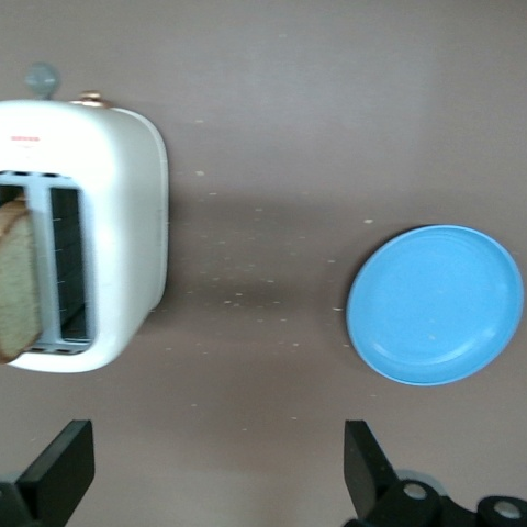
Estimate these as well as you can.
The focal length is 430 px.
Q1. Which vertical edge of the frame is not the closest one to the toaster, left or right?
A1. Right.

Q2. Suppose a robot must pull the toaster, not push it, so it lines up with the image centre. Which side of the toaster should the gripper hold, right or left?
A2. Right.

